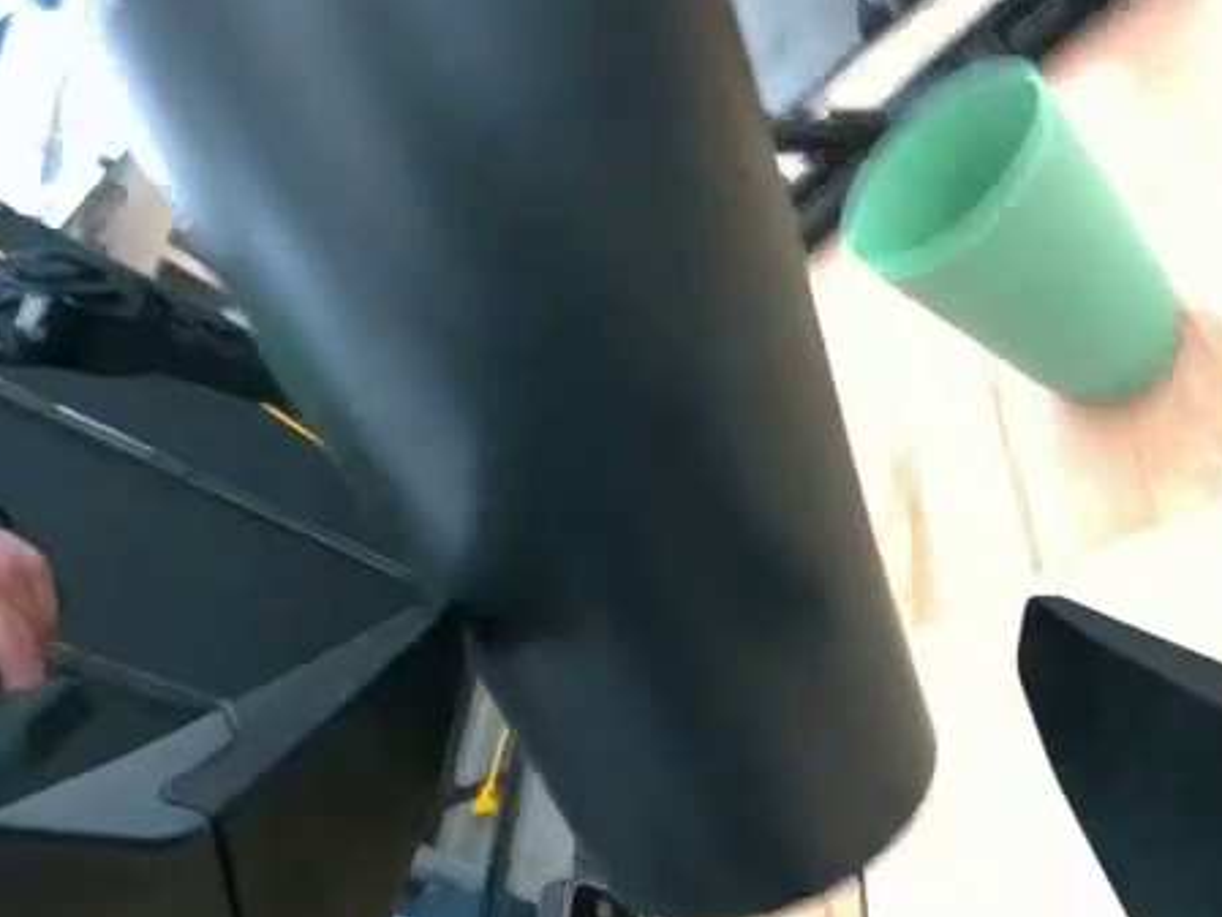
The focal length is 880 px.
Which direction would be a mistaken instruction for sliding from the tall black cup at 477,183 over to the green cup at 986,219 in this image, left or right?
left

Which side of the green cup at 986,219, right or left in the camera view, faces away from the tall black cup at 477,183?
right

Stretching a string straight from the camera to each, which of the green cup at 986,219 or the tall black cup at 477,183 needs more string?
the green cup

